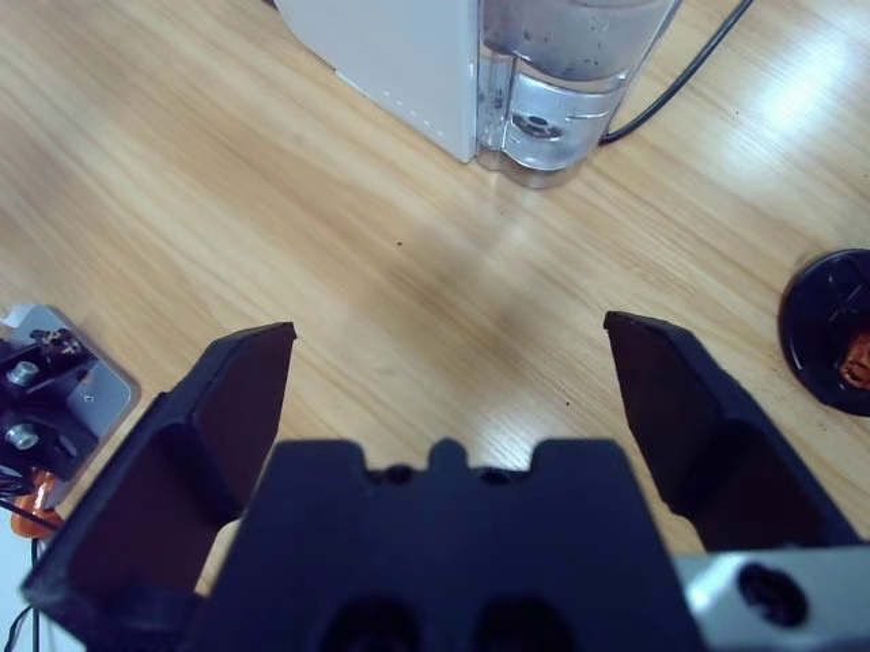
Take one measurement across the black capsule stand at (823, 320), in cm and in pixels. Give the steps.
Physical span: about 9.6 cm
Edges: (823, 256), (823, 402)
Span in the image = 402 - 256 = 146 px
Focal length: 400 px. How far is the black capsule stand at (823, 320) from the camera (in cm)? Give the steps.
Distance from the camera = focal length * physical span / span in the image = 400 * 9.6 / 146 = 26.3 cm
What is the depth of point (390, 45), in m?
0.23
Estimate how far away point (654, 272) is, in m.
0.28
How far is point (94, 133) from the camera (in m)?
0.31
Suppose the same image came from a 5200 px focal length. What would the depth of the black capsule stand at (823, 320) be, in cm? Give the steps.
Distance from the camera = focal length * physical span / span in the image = 5200 * 9.6 / 146 = 341.9 cm
